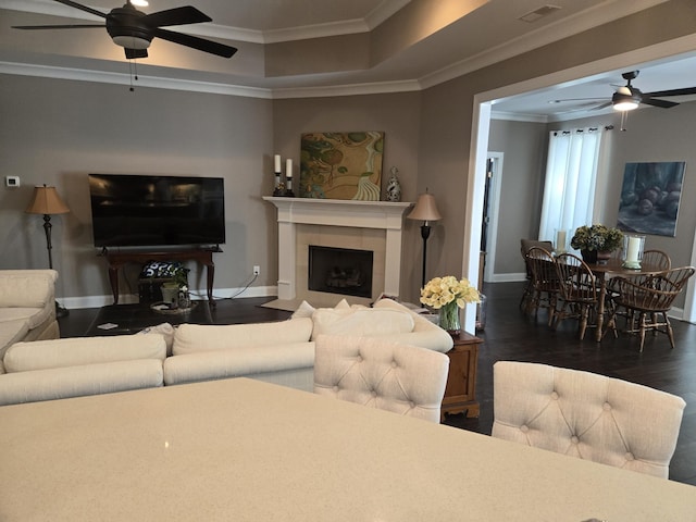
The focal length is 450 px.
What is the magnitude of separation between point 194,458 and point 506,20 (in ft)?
11.3

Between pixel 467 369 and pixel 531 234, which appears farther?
pixel 531 234

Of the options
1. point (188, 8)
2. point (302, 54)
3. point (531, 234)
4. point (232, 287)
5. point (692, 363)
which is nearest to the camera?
point (188, 8)

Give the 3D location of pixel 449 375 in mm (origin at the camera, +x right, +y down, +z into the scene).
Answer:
(678, 765, 2998)

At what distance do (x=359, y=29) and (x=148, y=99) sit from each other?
2771 mm

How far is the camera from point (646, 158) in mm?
6246

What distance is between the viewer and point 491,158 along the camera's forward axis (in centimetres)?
751

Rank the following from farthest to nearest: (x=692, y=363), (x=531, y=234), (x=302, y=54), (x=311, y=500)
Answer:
(x=531, y=234), (x=302, y=54), (x=692, y=363), (x=311, y=500)

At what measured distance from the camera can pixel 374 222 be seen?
226 inches

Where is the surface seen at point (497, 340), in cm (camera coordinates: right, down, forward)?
(160, 85, 481)

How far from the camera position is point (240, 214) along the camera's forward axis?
6.25 meters

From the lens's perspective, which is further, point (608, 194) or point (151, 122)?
point (608, 194)

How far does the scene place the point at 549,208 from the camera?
759 cm

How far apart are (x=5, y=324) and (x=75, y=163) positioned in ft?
8.75

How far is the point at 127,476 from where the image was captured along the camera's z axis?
3.35ft

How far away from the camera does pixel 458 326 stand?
3008 mm

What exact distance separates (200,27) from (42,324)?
3428mm

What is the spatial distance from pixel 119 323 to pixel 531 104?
6188 mm

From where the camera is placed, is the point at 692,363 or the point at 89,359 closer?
the point at 89,359

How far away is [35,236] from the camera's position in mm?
5398

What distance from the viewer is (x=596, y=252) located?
5203 mm

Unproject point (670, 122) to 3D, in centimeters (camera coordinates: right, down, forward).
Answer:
(425, -183, 593)

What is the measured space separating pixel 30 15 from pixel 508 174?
266 inches
